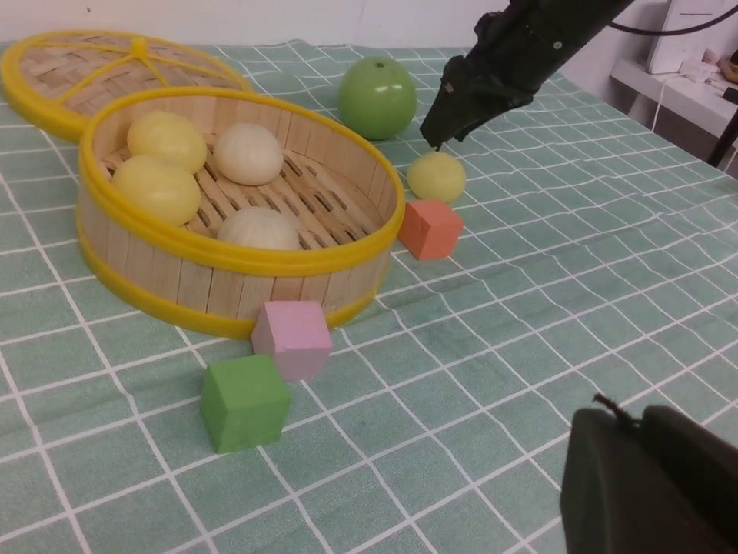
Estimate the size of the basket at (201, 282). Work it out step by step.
Actual size: about 19.7 cm
Opposite edges: (81, 178), (390, 252)
Apparent size = sqrt((390 - 81)^2 + (252 - 178)^2) = 318 px
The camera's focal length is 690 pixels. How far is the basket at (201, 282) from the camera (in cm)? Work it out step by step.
Distance = focal length * actual size / apparent size = 690 * 19.7 / 318 = 42.7 cm
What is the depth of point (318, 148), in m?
0.566
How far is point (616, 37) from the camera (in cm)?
130.8
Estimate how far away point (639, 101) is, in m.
1.433
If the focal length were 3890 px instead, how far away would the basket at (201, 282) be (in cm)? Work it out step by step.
Distance = focal length * actual size / apparent size = 3890 * 19.7 / 318 = 241.0 cm
